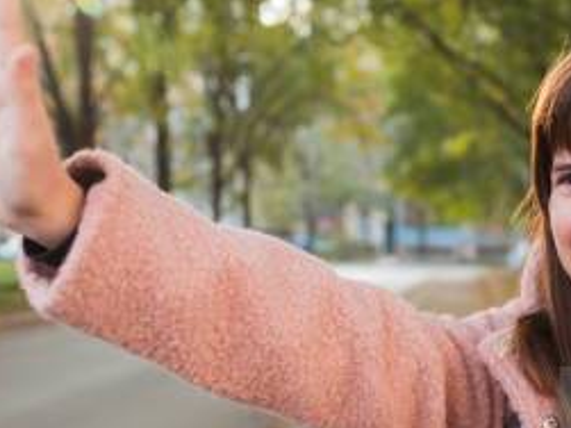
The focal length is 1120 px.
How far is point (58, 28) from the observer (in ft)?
102

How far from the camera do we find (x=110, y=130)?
52.3 m

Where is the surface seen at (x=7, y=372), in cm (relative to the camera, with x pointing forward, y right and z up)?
(1610, -381, -220)

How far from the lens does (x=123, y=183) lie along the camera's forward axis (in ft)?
4.96

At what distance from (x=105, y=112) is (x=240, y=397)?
36.1 meters

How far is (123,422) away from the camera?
476 inches

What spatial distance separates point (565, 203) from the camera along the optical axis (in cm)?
174

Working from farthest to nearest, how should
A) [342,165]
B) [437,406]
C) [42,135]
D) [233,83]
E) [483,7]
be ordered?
[342,165] > [233,83] > [483,7] > [437,406] > [42,135]

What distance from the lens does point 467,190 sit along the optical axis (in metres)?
29.6

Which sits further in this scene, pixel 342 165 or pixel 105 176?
pixel 342 165

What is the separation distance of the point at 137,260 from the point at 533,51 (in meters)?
14.9

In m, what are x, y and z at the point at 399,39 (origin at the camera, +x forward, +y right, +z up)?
(18.20, 1.84, 2.80)

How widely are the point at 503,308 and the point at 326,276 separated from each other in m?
0.42

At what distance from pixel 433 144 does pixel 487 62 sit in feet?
31.5

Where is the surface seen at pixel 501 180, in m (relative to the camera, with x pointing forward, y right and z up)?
(29.80, 5.78, 0.90)

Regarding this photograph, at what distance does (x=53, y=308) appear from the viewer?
4.83 ft

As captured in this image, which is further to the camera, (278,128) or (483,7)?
(278,128)

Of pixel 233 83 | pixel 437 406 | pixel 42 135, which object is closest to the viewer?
pixel 42 135

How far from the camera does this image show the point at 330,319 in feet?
5.42

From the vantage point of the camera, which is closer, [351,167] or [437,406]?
[437,406]

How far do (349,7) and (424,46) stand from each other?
13.5 feet

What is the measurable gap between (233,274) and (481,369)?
52 cm

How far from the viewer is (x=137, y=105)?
33232 millimetres
